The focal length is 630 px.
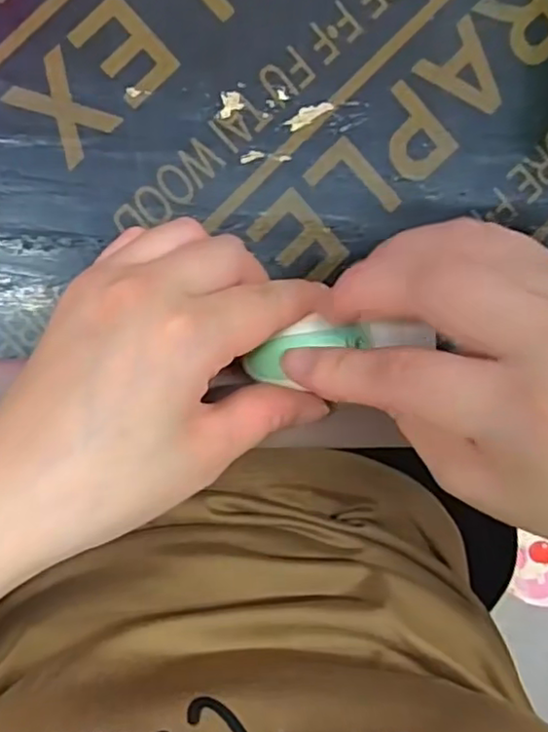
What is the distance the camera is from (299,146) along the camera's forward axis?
0.824 ft

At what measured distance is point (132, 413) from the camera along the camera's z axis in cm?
17.4

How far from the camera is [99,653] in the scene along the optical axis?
0.758 feet

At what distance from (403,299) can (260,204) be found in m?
0.09

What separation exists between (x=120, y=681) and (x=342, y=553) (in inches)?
4.56

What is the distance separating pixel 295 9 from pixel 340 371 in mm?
148

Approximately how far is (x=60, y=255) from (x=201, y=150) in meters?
0.07

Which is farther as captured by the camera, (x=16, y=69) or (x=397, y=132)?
(x=397, y=132)

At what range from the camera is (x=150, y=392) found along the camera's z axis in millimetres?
175

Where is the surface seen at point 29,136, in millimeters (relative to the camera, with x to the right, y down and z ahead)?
(-91, -85, 221)

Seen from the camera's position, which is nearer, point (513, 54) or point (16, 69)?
point (16, 69)

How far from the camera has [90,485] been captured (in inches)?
6.92

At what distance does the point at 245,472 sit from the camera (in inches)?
11.70

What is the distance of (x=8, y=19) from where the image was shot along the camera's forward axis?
0.22 metres

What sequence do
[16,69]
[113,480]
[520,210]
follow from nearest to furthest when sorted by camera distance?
[113,480]
[16,69]
[520,210]

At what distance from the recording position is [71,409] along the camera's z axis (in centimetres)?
17.7

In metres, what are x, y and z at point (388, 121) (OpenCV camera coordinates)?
(0.044, -0.097, 0.260)

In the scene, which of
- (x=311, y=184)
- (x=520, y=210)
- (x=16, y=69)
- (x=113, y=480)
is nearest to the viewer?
(x=113, y=480)

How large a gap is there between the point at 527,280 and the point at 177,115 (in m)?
0.14

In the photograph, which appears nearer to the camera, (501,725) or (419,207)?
(501,725)

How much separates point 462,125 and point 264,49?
8.7 centimetres

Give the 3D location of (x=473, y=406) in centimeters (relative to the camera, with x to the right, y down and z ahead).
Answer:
(5.2, 1.1, 18.0)

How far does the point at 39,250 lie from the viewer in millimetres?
225
